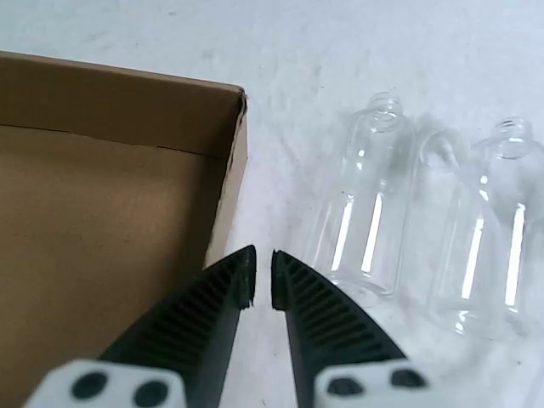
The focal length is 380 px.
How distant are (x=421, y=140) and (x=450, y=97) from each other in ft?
0.145

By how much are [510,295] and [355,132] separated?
0.389 ft

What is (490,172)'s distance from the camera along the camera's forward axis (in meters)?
0.221

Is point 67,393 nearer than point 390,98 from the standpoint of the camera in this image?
Yes

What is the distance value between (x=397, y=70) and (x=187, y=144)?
148 millimetres

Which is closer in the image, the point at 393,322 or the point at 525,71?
the point at 393,322

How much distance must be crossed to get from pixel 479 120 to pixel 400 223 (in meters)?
0.094

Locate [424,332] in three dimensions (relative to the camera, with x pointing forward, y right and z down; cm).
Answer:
(18.0, 6.8, 6.0)

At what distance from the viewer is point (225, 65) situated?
0.813 feet

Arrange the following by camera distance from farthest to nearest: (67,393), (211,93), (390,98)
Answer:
(390,98)
(211,93)
(67,393)

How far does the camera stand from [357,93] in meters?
0.244

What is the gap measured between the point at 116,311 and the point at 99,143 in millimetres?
96

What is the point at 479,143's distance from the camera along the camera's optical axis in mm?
230

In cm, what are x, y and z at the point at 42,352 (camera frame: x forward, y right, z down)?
(16.5, -10.2, 6.4)

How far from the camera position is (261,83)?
243 mm

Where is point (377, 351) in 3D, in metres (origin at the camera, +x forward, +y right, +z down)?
(0.085, 0.022, 0.032)

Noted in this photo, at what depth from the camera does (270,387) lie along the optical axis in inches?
6.63

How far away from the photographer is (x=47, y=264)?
181 millimetres

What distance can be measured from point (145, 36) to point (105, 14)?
34 mm

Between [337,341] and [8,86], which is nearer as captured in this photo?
[337,341]

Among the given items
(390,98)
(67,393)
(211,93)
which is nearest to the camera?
(67,393)

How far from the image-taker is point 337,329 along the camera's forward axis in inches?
3.64

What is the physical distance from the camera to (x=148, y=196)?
20.2cm
